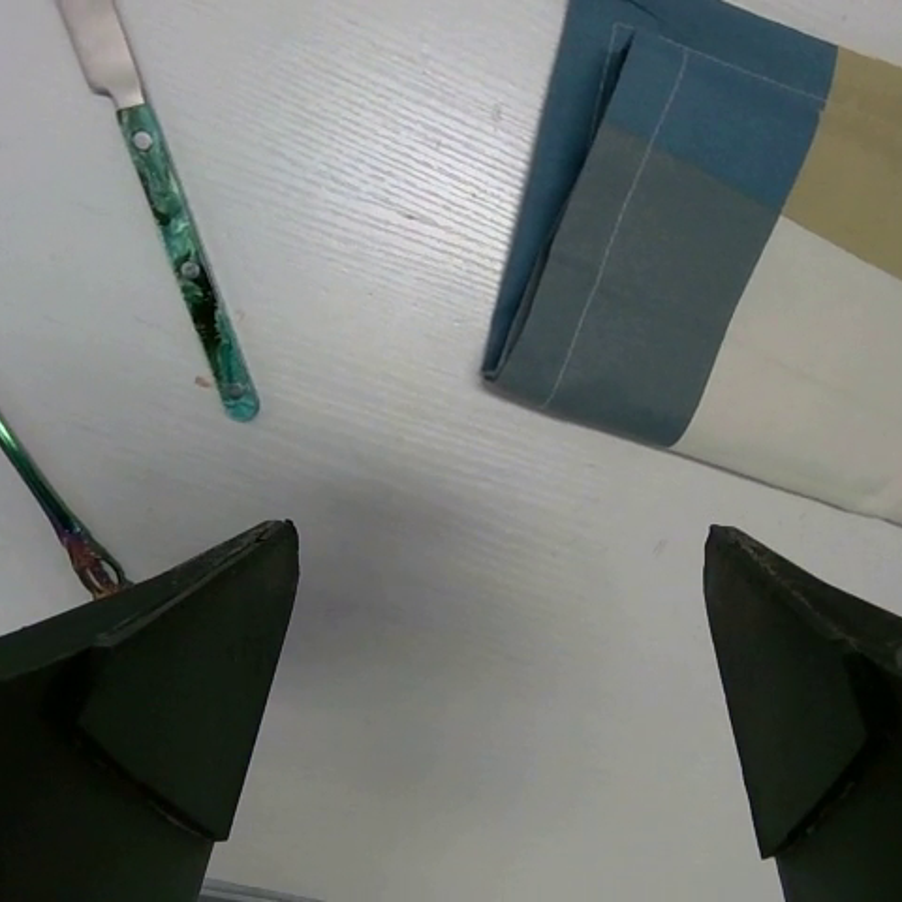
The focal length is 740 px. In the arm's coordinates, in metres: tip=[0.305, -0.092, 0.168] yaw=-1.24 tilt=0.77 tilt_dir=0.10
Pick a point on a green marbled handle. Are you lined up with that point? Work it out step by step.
Green marbled handle: pixel (138, 123)
Going straight down, the gripper lands at: (430, 446)
Gap right in the image ~ -0.103 m
Gap up in the image ~ 0.119 m
Image right, in the arm's axes = (cos(yaw), sin(yaw)) = (cos(-1.24), sin(-1.24)) = (0.325, -0.946)
Image up, in the arm's axes = (-sin(yaw), cos(yaw)) = (0.946, 0.325)
Move = gap right * image right + gap up * image up = -0.103 * (0.325, -0.946) + 0.119 * (0.946, 0.325) = (0.079, 0.136) m
New position = tip + move = (0.305, -0.092) + (0.079, 0.136) = (0.384, 0.044) m
Distance to move = sqrt(0.079**2 + 0.136**2) = 0.157 m
Lined up (within 0.02 m)? 0.157 >= 0.02, so no
